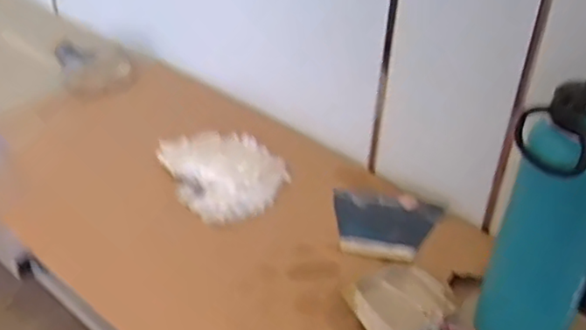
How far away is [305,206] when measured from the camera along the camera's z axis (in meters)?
0.778

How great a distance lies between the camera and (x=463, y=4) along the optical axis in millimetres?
605

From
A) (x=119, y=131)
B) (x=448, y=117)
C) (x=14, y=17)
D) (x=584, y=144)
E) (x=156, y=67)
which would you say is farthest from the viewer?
(x=14, y=17)

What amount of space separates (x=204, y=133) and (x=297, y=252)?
24.9cm

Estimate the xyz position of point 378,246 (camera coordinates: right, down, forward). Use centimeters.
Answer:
(9.6, 9.1, 71.7)

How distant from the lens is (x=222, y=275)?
2.335 ft

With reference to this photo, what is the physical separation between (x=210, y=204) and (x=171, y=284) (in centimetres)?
10.2

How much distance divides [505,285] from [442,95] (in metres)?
0.234

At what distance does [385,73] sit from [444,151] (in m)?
0.132

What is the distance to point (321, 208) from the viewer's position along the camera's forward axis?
2.540 feet

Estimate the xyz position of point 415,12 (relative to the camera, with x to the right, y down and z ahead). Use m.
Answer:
(0.131, -0.163, 0.681)

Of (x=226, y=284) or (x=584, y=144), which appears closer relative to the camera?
(x=584, y=144)

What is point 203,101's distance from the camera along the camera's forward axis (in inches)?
36.88

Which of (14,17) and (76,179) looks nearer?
(76,179)

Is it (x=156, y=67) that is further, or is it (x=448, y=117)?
(x=156, y=67)

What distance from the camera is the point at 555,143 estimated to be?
496mm

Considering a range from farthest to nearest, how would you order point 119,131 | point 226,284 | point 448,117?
point 119,131
point 448,117
point 226,284

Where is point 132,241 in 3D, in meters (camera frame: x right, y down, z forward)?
(-0.187, 0.089, 0.777)

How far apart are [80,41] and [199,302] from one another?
598mm

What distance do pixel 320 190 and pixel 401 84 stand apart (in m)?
0.165

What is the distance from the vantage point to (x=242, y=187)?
77.2cm

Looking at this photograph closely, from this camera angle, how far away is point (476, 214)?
880 mm

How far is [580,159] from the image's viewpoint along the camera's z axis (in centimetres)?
47.1
